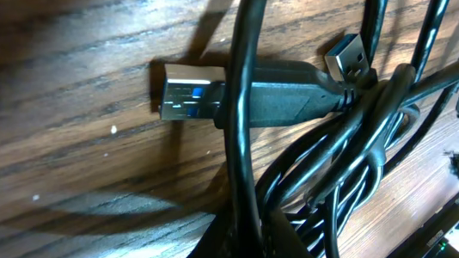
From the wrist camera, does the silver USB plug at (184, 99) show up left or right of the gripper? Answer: left
